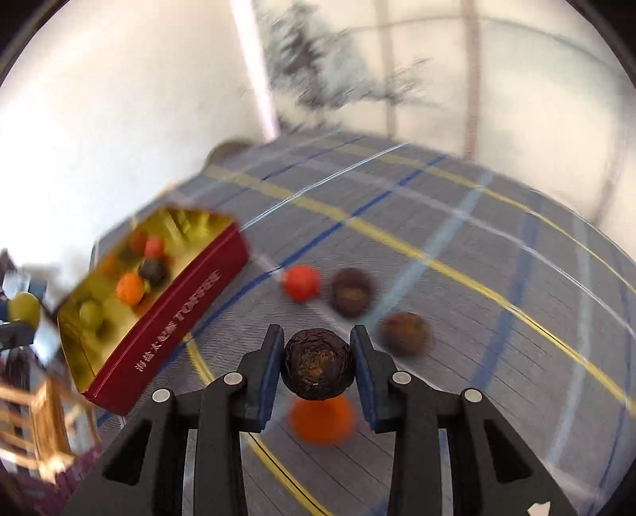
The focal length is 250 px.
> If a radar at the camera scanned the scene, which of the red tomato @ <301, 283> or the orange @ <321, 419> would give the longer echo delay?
the red tomato
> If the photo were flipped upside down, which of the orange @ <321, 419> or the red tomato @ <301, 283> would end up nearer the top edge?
the orange
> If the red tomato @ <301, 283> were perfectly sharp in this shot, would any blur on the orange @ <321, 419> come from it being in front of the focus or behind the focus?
in front of the focus
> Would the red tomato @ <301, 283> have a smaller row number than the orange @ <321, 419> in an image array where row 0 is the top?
yes
